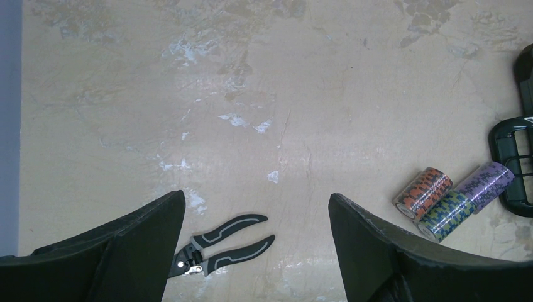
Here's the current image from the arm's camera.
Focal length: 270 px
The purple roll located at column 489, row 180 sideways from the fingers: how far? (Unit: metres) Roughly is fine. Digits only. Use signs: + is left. -0.30
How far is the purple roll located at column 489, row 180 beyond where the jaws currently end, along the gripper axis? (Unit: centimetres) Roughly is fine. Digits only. 13
